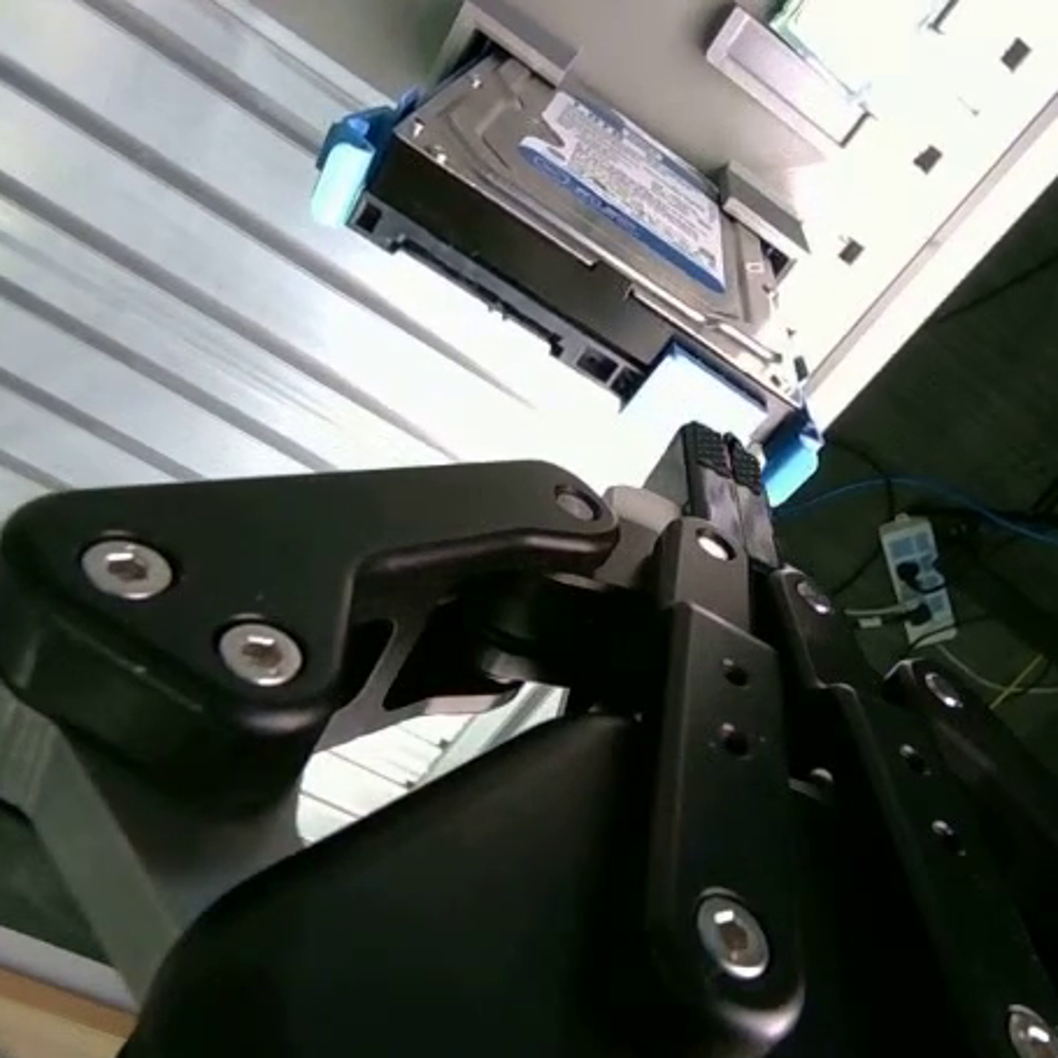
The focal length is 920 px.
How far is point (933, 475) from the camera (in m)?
1.30
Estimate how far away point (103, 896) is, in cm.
7.0
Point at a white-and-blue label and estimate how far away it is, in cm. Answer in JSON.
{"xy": [605, 161], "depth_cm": 24.5}
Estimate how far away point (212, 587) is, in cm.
7.5
